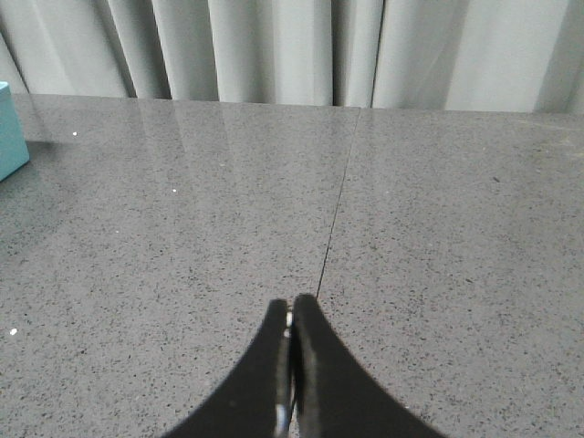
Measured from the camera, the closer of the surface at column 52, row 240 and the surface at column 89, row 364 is the surface at column 89, row 364.
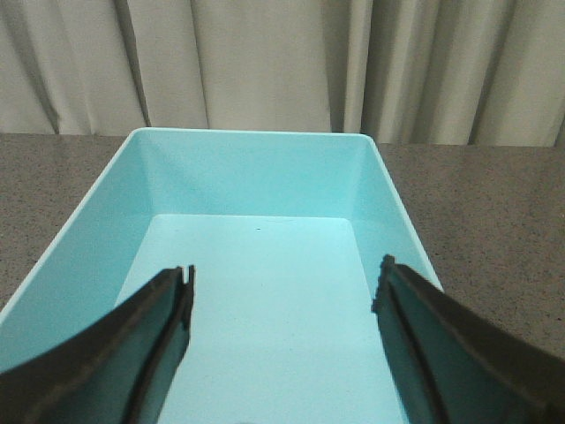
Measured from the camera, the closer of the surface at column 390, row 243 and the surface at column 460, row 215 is the surface at column 390, row 243.
